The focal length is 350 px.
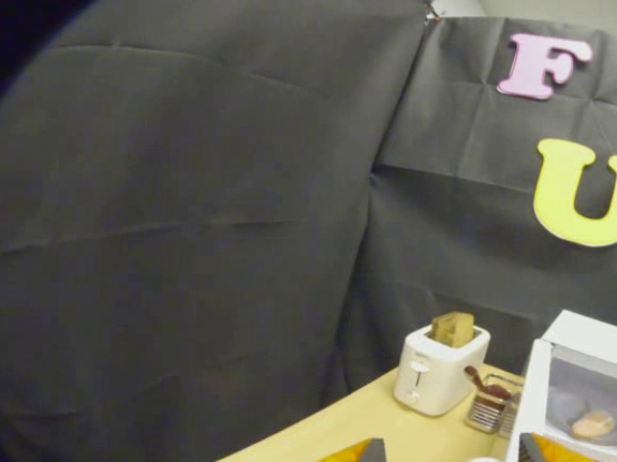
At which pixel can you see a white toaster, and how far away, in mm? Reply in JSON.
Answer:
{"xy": [438, 368], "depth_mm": 555}

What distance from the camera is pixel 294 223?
3.128 ft

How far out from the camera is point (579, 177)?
0.743 metres

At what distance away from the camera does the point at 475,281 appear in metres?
0.897

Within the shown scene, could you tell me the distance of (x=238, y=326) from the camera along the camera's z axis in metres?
0.867

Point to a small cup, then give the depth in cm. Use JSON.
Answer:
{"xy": [483, 408], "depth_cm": 51.3}

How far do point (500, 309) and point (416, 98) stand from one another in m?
0.882

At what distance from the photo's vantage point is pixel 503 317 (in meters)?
0.832

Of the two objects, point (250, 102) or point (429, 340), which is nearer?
point (429, 340)

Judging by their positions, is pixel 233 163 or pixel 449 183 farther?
pixel 449 183

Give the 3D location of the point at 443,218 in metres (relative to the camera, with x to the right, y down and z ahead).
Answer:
(0.404, -0.050, 0.983)

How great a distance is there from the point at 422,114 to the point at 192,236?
33.62 inches

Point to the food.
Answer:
(593, 423)

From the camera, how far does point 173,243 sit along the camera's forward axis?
0.728 meters

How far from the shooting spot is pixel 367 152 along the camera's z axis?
3.597 ft

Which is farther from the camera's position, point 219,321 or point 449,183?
point 449,183

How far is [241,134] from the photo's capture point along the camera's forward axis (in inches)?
31.30

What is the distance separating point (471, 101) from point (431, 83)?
18.7cm

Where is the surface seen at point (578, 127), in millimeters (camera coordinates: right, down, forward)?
(755, -414, 764)

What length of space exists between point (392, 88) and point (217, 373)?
3.719 ft
